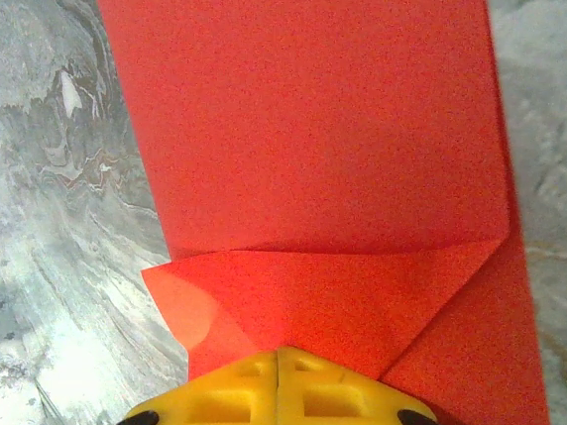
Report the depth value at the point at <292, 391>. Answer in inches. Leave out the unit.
2.7
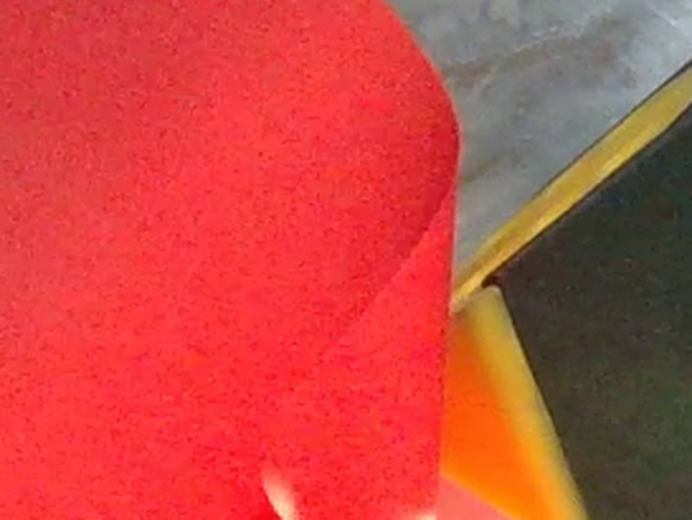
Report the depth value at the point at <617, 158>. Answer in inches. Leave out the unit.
4.5
